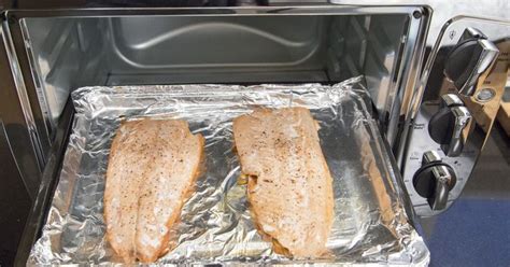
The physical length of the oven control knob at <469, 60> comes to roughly 0.050 m.
